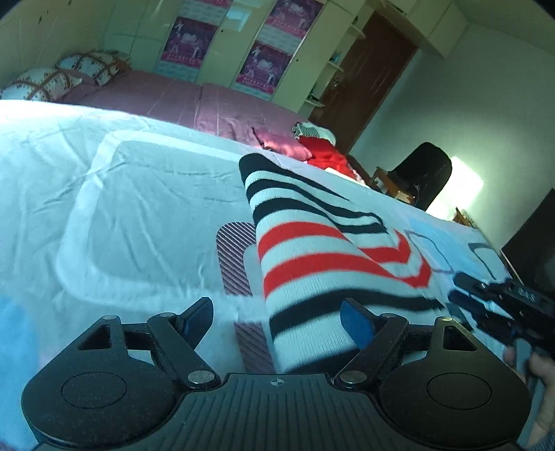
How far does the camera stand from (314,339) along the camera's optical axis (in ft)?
0.53

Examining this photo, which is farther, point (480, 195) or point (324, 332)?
point (480, 195)

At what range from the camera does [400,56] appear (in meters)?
2.43

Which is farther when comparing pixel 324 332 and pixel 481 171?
pixel 481 171

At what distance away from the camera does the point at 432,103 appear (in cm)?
236.1

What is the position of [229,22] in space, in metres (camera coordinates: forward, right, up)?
(1.608, -0.400, 1.859)

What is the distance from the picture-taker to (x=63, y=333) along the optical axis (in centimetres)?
11.1

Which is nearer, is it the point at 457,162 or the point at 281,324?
the point at 281,324

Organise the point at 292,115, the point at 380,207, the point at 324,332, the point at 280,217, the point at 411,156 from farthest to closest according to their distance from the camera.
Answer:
the point at 411,156
the point at 292,115
the point at 380,207
the point at 280,217
the point at 324,332

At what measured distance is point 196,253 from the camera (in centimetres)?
21.4

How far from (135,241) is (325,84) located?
3.09m

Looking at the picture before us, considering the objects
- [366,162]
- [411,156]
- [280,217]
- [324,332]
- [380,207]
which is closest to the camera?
[324,332]

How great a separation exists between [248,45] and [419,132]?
212.2 centimetres

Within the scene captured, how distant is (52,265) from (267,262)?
16.6 centimetres

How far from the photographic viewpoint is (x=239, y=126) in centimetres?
111.1

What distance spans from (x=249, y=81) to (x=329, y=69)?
101.4cm

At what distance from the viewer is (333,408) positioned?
0.171ft

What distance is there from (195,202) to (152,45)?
2.31m

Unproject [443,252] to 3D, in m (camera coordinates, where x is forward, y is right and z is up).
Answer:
(0.516, 0.388, -0.028)

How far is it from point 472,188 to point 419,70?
5.697 feet

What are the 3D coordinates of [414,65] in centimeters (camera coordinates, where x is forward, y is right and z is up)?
(249.1, 182.8, 231.4)

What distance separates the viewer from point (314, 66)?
2.10 m

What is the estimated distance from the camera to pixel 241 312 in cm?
19.5
